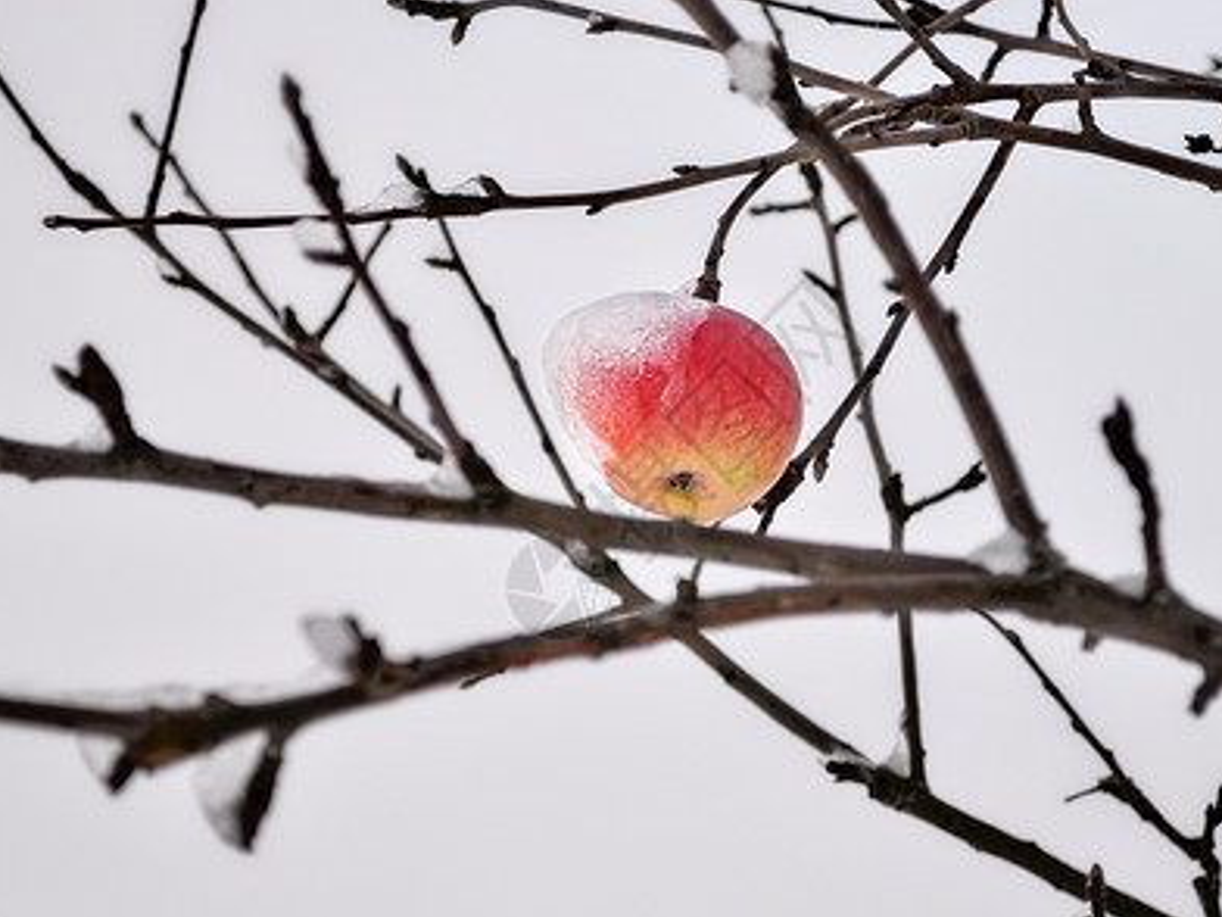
Operator: How long is the thin twig @ (378, 300), as best you can tell? Don't use digits.
Robot: Twelve centimetres
Operator: Could you tell me how long the bare branch @ (1142, 488) is in the real world? Don't use digits.
Robot: Five centimetres
Operator: So how far is the dark brown branch @ (905, 288) from the bare branch @ (1142, 488)? Don't use digits.
Robot: Eight centimetres
